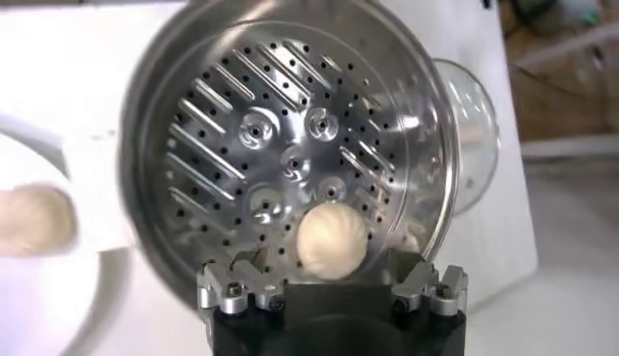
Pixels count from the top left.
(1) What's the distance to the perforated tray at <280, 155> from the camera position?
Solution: Maybe 324 millimeters.
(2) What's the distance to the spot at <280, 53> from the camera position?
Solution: Maybe 325 millimeters.
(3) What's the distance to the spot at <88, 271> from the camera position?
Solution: Maybe 372 millimeters.
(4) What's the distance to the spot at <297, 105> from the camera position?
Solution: Maybe 331 millimeters.
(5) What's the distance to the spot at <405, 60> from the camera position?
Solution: Maybe 318 millimeters.
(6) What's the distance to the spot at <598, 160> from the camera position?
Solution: Maybe 1177 millimeters.
